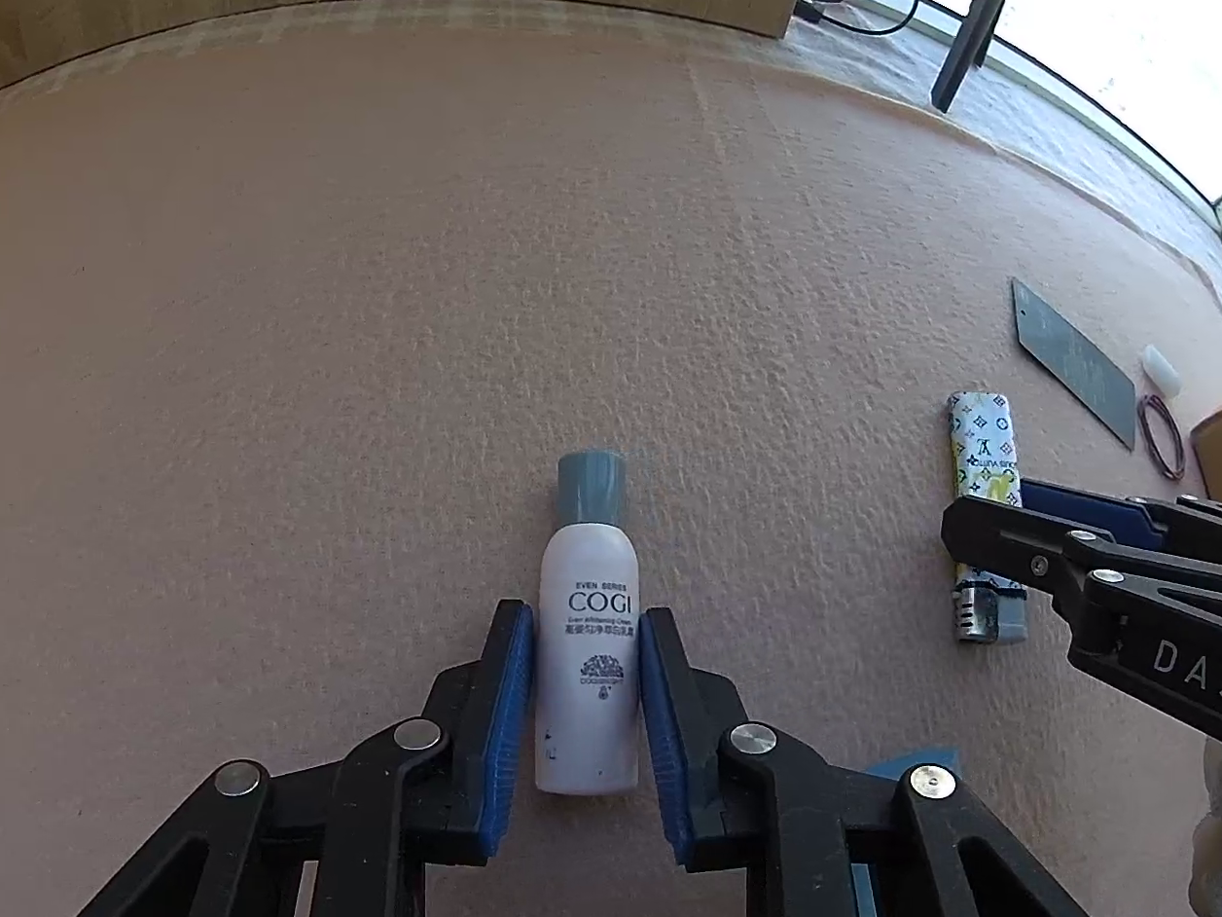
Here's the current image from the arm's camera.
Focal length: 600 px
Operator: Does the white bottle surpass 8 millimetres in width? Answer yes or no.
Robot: yes
